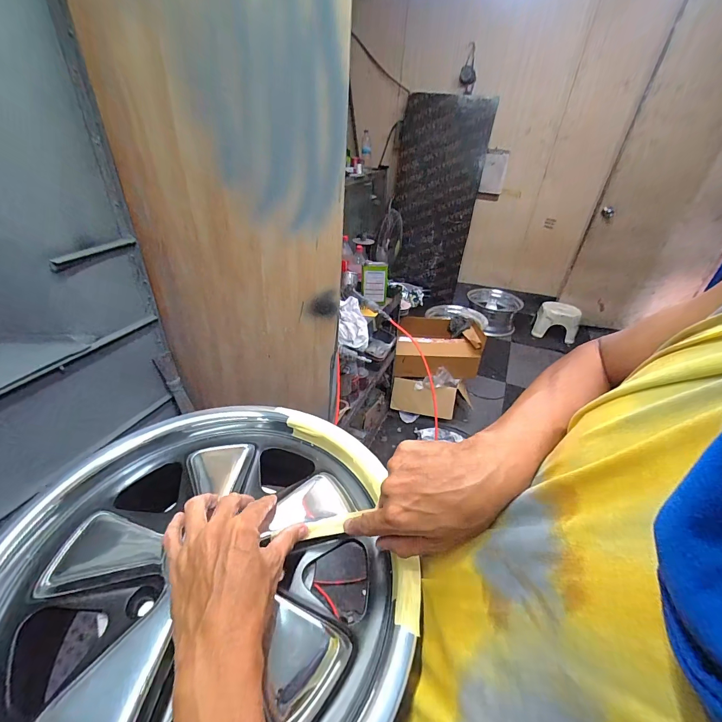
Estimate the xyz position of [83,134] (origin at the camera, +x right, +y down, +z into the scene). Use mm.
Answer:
(-649, -531, 803)

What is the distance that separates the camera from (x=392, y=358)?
169.4 centimetres

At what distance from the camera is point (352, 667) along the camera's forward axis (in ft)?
0.96

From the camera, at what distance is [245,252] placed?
88.7cm

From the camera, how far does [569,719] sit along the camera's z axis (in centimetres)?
17.4

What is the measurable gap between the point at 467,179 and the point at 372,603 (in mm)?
2767

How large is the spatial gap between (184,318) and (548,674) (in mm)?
1187

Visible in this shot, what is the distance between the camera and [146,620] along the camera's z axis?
0.31 metres

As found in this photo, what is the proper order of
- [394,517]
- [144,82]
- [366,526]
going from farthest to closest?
[144,82] > [366,526] > [394,517]

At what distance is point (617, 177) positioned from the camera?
6.935 ft

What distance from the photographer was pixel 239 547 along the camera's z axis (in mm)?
281

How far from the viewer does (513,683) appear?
0.22 m

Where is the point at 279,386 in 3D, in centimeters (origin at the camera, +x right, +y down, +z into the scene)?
(-24.9, 7.7, 105.3)

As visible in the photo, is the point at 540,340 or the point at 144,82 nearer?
the point at 144,82

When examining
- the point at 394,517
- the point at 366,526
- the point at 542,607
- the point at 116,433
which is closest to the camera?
the point at 542,607

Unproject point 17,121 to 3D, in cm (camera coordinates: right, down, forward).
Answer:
(-72.1, -50.3, 72.0)

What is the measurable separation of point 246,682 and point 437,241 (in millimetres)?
2853

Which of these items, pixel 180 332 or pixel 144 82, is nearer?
pixel 144 82

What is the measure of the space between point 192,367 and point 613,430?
3.994 feet

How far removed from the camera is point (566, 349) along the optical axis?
8.055 ft

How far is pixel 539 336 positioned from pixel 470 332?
1.04m

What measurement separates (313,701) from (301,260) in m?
0.77

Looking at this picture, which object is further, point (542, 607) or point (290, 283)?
point (290, 283)
